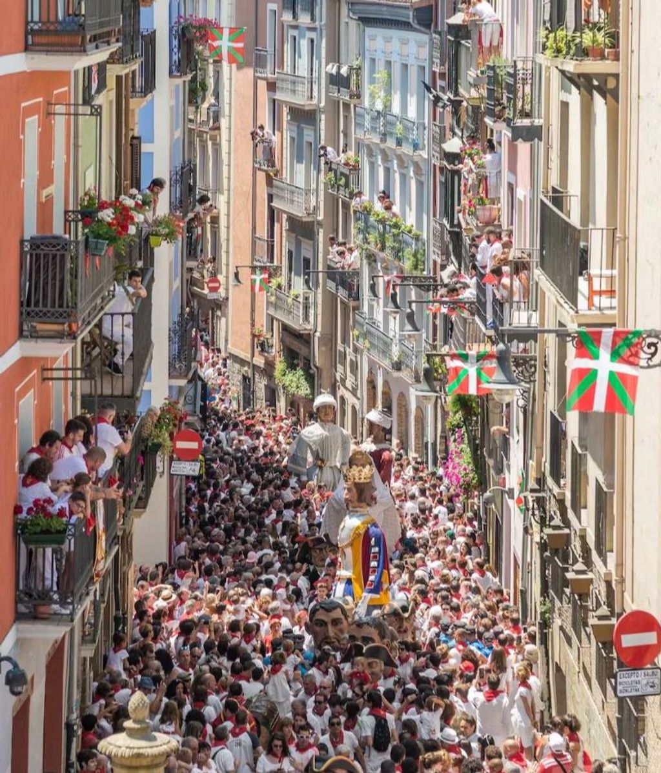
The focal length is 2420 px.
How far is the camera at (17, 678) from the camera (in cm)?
2154.7
